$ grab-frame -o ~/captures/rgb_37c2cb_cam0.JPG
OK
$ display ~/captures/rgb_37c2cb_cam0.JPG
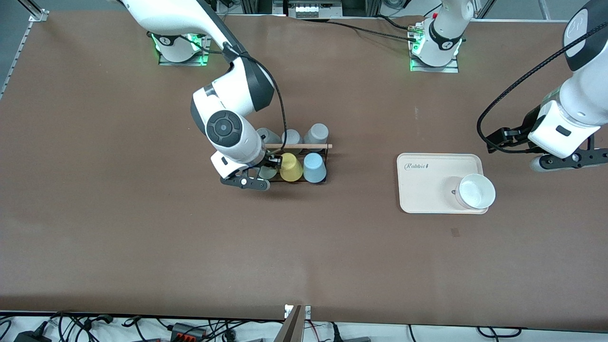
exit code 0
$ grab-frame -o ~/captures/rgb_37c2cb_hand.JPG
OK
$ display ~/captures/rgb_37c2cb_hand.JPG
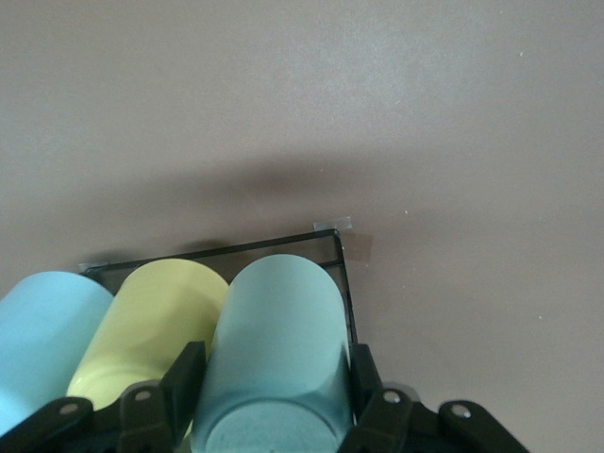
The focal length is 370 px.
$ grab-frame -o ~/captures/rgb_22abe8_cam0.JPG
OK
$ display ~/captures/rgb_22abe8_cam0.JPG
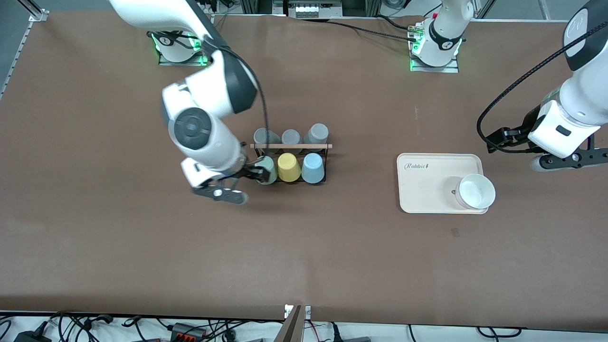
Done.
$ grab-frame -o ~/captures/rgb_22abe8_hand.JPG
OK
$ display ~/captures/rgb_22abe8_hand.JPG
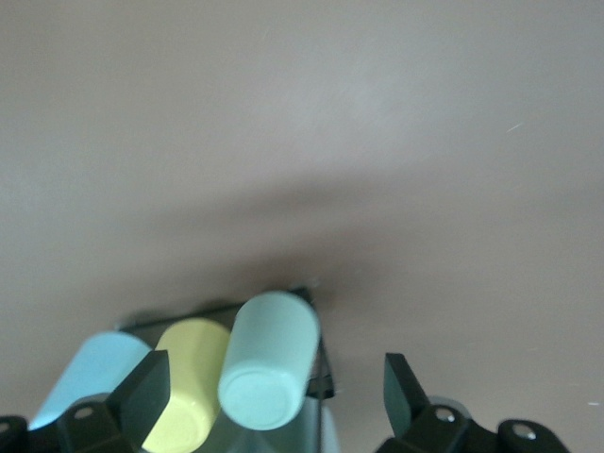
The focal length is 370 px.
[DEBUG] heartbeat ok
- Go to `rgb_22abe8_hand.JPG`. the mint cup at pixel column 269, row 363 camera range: 254 mm
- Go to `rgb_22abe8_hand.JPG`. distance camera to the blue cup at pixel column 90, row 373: 295 mm
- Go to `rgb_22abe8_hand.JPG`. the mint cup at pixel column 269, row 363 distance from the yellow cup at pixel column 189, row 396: 67 mm
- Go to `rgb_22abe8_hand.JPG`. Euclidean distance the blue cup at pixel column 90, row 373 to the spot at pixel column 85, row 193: 190 mm
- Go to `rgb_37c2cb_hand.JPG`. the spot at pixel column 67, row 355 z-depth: 189 mm
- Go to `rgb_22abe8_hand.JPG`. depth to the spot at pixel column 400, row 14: 339 mm
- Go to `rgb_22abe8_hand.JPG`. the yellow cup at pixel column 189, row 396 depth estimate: 264 mm
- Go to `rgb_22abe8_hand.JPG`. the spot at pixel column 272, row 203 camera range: 381 mm
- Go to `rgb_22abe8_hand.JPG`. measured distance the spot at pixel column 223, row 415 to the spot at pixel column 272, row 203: 203 mm
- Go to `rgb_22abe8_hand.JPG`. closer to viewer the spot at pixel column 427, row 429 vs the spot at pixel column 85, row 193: The spot at pixel column 427, row 429
